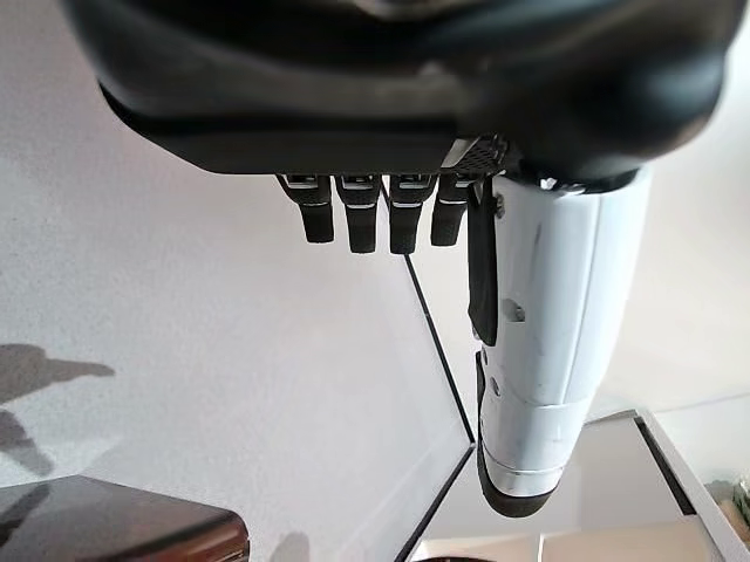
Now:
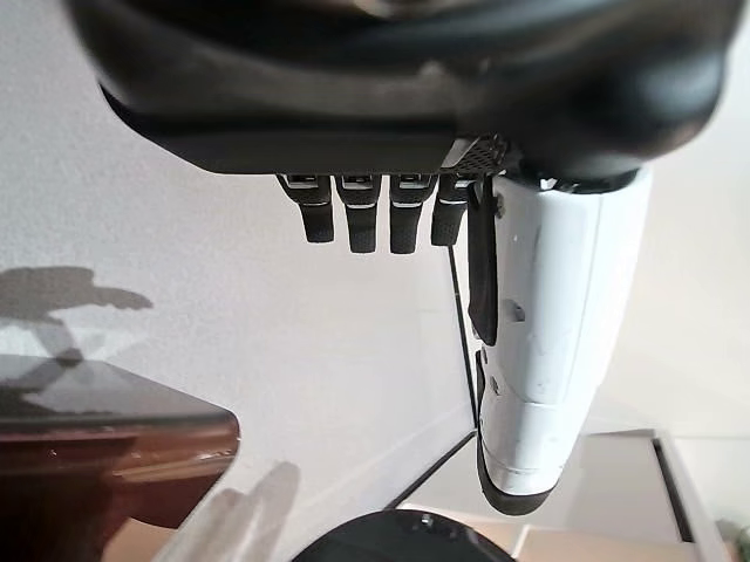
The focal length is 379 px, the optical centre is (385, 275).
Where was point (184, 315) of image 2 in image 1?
[159, 405]
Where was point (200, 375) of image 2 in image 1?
[187, 464]
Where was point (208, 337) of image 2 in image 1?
[188, 422]
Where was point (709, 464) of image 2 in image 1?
[690, 430]
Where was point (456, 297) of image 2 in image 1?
[427, 320]
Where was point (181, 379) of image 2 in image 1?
[166, 474]
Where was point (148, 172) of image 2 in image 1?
[98, 267]
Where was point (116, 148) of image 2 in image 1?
[61, 249]
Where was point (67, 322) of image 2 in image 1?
[35, 444]
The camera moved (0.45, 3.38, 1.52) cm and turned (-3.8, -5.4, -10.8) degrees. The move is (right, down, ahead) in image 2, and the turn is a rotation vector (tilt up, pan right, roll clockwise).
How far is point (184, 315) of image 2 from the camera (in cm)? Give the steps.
In image 1: (159, 405)
Lens distortion: small
With the camera's turn undone = (159, 405) rotated by (3.8, 5.4, 10.8) degrees = (192, 334)
Disparity in y = 334 - 315 = 19 px
Pixels from centre = 334 - 275 = 59 px
Depth = (focal length * move down - pixels from centre * move ahead) / disparity = (379 * 3.38 - 59 * 1.52) / 19 = (1281.02 - 89.68) / 19 = 1191.34 / 19 = 62.7 cm
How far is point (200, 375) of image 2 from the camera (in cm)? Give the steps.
In image 1: (187, 464)
Lens distortion: small
With the camera's turn undone = (187, 464) rotated by (3.8, 5.4, 10.8) degrees = (208, 392)
Disparity in y = 392 - 375 = 17 px
Pixels from centre = 392 - 275 = 117 px
Depth = (focal length * move down - pixels from centre * move ahead) / disparity = (379 * 3.38 - 117 * 1.52) / 17 = (1281.02 - 177.84) / 17 = 1103.18 / 17 = 64.9 cm
